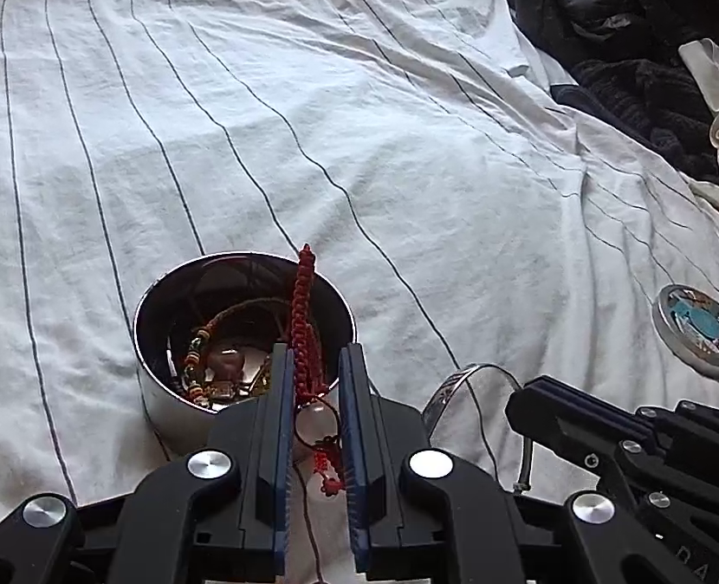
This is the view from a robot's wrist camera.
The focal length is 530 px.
For the point at 616,335 and the round metal tin @ 161,390, which is farther from the camera? Answer in a sentence.
Answer:
Between the point at 616,335 and the round metal tin @ 161,390, the more distant from the lens is the point at 616,335.
Which object, the point at 108,368 or the round tin lid @ 701,332, has more distance to the camera? Answer in a sentence.
Answer:
When the point at 108,368 and the round tin lid @ 701,332 are compared by camera distance, the farther is the round tin lid @ 701,332.
Which is farther out, the point at 76,69 or the point at 35,246? Answer in a sentence.
Answer:
For the point at 76,69 versus the point at 35,246, the deeper object is the point at 76,69.
If I'm looking through this camera, how far away is the point at 286,429 in inches? Answer in a sentence.
Answer:
The picture puts the point at 286,429 at a depth of 3.6 inches.
Work out how far the point at 449,145 is from the camera's viewpoint. In inches, please. Answer in a sentence.
Answer:
The z-distance from the camera to the point at 449,145 is 18.8 inches.
If you measured straight from the round metal tin @ 161,390 to the round tin lid @ 701,332 with a ruler, what would you get in inches? Answer in a sentence.
Answer:
A straight line from the round metal tin @ 161,390 to the round tin lid @ 701,332 would be 15.5 inches long.
So how far away from us is the point at 365,140 in this picture in inches? Answer in a sentence.
Answer:
Looking through the camera, the point at 365,140 is about 17.1 inches away.
